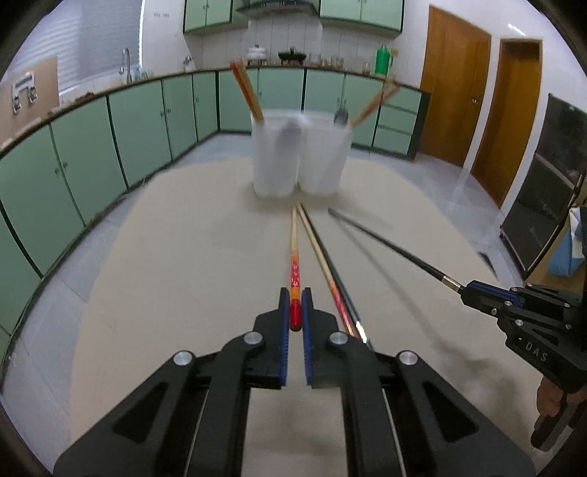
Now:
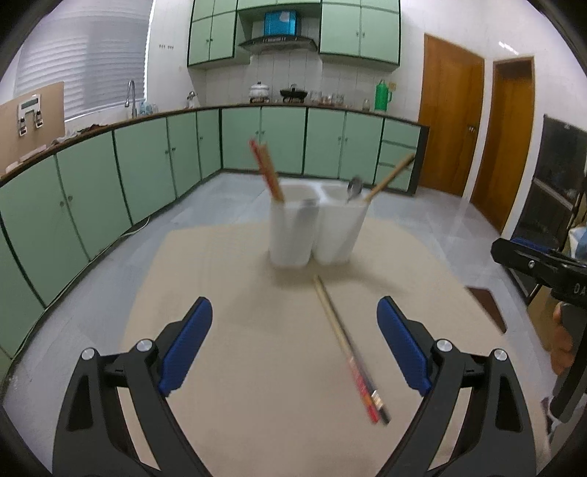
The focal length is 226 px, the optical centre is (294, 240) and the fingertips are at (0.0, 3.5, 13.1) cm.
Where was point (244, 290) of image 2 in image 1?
[224, 216]
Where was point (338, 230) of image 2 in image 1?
[322, 156]
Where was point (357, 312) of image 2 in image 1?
[340, 238]
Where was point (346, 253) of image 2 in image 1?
[333, 184]
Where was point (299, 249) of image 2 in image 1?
[283, 176]
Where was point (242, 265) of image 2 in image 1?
[225, 195]
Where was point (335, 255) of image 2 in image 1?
[320, 183]
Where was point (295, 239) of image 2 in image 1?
[278, 164]
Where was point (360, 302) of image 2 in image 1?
[344, 229]
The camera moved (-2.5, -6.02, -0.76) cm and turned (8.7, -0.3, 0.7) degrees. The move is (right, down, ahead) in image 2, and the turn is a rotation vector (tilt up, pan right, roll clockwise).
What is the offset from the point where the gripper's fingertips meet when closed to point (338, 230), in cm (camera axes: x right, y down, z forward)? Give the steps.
Same point in image 1: (322, 156)
Lens distortion: too large to triangulate
Estimated depth: about 34.1 cm
Right of the camera = (x - centre x) * depth / focal length = (338 - 294) * 34.1 / 226 = 6.6 cm
Down from the camera = (y - centre y) * depth / focal length = (230 - 240) * 34.1 / 226 = -1.5 cm
Offset = (right, down, depth) - fingertips = (6.6, -1.5, 34.1) - (0.0, 3.5, 13.1) = (6.6, -5.0, 21.0) cm
Is that point where the fingertips would close? no
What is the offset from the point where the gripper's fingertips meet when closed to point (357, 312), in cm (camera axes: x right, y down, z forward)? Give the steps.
Same point in image 1: (340, 238)
Lens distortion: too large to triangulate
Estimated depth: about 29.8 cm
Right of the camera: about 8.9 cm
Down from the camera: about 10.0 cm
Offset = (right, down, depth) - fingertips = (8.9, 10.0, 29.8) - (0.0, 3.5, 13.1) = (8.9, 6.5, 16.7) cm
Is that point where the fingertips would close? no
